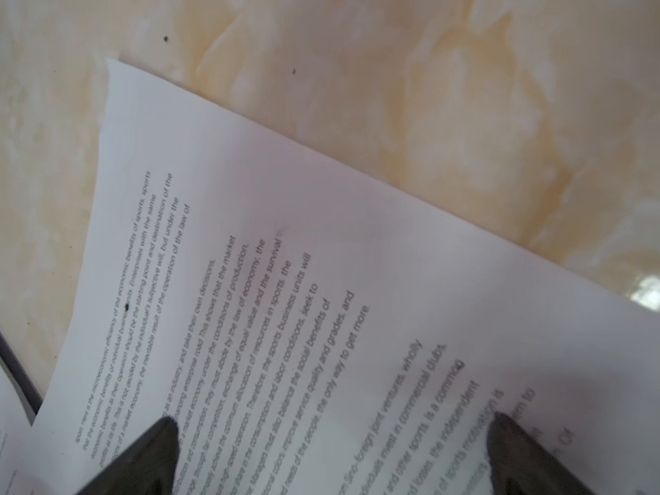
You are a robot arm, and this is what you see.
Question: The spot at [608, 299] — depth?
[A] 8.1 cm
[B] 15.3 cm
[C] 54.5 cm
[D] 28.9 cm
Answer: [A]

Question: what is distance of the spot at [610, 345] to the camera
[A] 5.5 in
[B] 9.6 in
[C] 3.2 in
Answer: [C]

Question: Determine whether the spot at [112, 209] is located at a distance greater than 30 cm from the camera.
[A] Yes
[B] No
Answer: [B]

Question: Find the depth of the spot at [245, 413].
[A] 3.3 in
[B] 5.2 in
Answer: [B]

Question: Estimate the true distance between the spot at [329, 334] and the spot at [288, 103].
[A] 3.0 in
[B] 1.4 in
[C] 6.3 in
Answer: [A]

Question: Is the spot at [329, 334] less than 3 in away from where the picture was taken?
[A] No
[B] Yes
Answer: [A]

